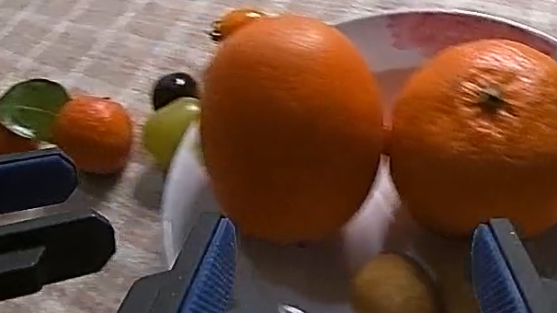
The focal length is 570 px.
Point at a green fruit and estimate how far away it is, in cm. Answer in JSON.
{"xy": [163, 133], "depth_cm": 23.7}
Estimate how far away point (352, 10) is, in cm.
31.6
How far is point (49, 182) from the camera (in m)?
0.164
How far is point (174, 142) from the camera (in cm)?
23.5
